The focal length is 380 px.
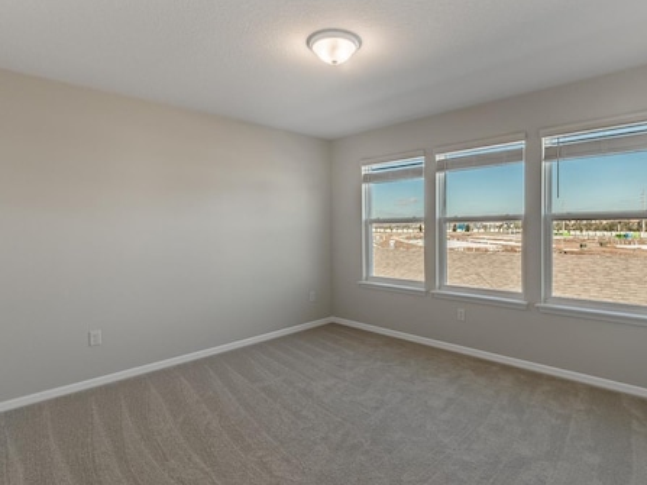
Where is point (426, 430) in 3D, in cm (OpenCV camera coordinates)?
(69, 124, 247)

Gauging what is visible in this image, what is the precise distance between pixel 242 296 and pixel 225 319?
0.32 metres

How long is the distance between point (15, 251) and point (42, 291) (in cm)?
37

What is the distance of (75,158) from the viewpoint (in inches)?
130

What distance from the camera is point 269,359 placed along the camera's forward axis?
12.7 ft

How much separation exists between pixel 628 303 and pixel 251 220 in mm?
3731

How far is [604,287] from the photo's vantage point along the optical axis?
3042 mm

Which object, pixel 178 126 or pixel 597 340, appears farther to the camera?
pixel 178 126

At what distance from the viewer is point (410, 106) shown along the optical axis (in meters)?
3.81

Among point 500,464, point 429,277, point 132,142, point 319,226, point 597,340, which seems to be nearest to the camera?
point 500,464

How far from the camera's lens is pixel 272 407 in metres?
2.86

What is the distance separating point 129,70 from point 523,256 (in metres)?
3.70

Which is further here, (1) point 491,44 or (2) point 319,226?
(2) point 319,226

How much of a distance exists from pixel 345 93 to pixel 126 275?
8.58 ft

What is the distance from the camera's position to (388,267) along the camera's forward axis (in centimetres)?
477

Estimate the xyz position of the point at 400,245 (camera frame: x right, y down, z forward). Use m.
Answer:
(0.97, 0.04, 4.65)

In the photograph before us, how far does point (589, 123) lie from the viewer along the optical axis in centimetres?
299

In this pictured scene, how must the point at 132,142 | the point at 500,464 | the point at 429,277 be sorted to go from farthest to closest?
the point at 429,277, the point at 132,142, the point at 500,464

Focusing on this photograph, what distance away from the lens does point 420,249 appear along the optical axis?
442cm

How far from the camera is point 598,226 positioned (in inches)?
120

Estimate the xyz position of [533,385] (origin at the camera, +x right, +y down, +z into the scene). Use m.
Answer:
(1.74, 1.19, 3.03)

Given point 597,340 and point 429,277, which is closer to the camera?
point 597,340

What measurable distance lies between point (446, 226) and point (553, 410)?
208cm
